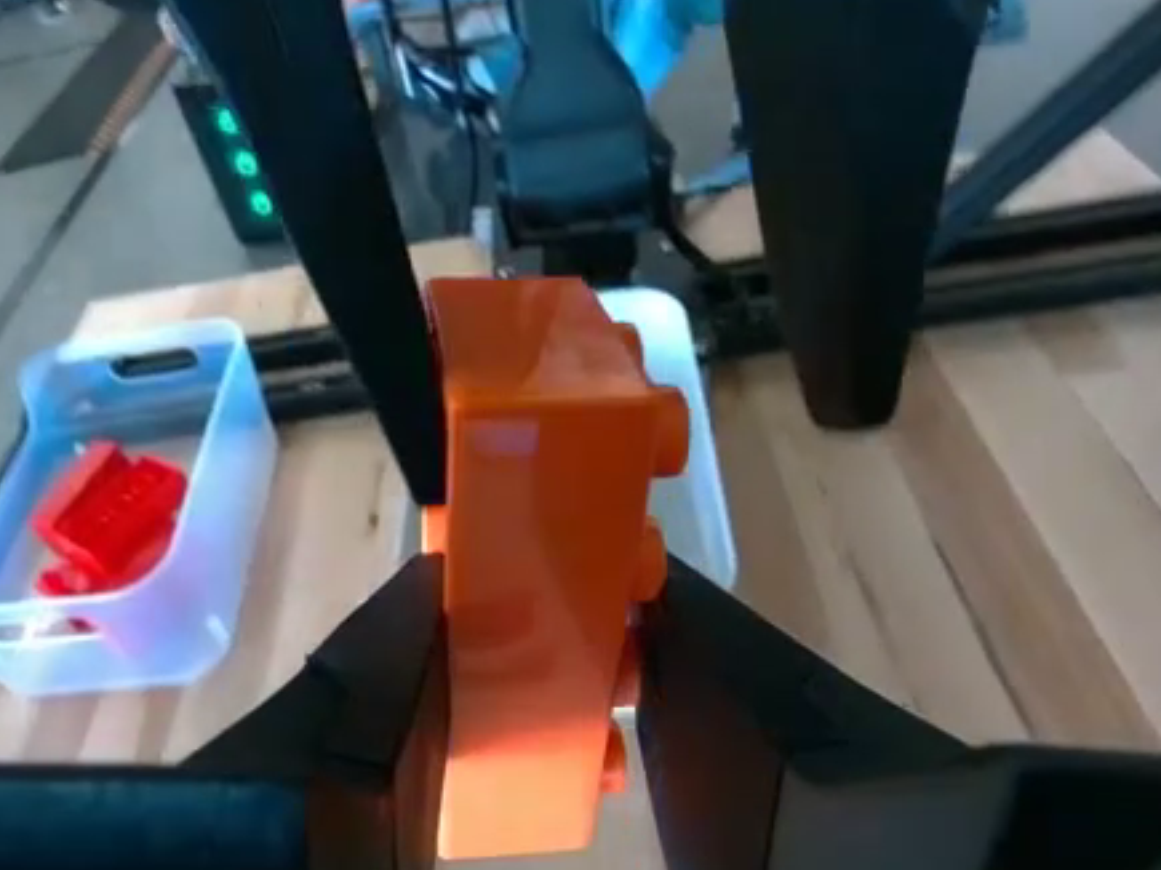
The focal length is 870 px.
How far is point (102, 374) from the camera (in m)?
0.52
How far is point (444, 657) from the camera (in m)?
0.09
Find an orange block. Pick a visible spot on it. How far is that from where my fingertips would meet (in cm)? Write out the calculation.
Where the fingertips would meet: pixel (540, 599), depth ~ 11.0 cm
Orange block: pixel (537, 468), depth ~ 8.5 cm
Forward = object depth - fingertip depth = 8.5 - 11.0 = -2.5 cm
Right of the fingertips ~ -0.3 cm
Down from the fingertips ~ -1.7 cm
Distance = sqrt(forward**2 + right**2 + down**2) = sqrt((-2.5)**2 + (-0.3)**2 + (-1.7)**2) = 3.0 cm
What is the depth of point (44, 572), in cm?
45.5
